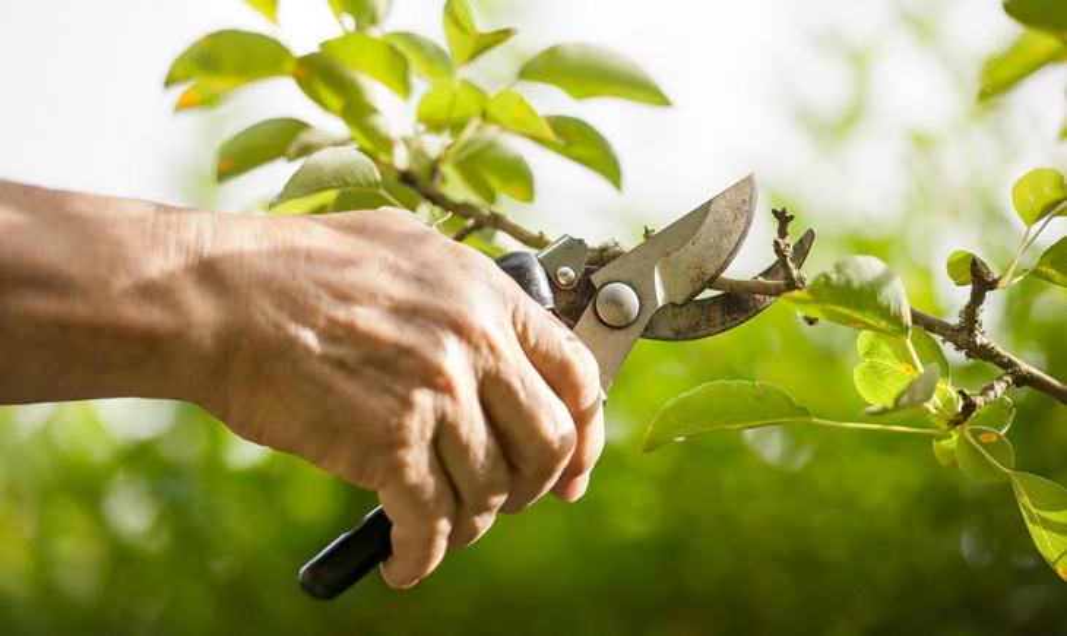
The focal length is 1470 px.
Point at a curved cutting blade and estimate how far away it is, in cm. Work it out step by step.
Position in the image: (670, 269)
Opposite edges: (589, 348), (754, 186)
Size in pixels = sqrt((754 - 589)^2 + (348 - 186)^2) = 231 px
Real size ≈ 8.3 cm
Distance from the camera = focal length * real size / size in pixels = 1470 * 8.3 / 231 = 52.8 cm
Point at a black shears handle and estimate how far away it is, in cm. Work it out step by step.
Position in the image: (376, 524)
Opposite edges: (320, 597), (540, 263)
Size in pixels = sqrt((540 - 320)^2 + (597 - 263)^2) = 400 px
Real size ≈ 13.3 cm
Distance from the camera = focal length * real size / size in pixels = 1470 * 13.3 / 400 = 48.9 cm
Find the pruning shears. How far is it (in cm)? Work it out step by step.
Position in the image: (602, 325)
Opposite edges: (300, 575), (752, 202)
Size in pixels = sqrt((752 - 300)^2 + (575 - 202)^2) = 586 px
Real size ≈ 21.1 cm
Distance from the camera = focal length * real size / size in pixels = 1470 * 21.1 / 586 = 52.9 cm
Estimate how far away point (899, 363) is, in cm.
50.4
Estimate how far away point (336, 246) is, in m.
0.467
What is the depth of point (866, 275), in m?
0.444
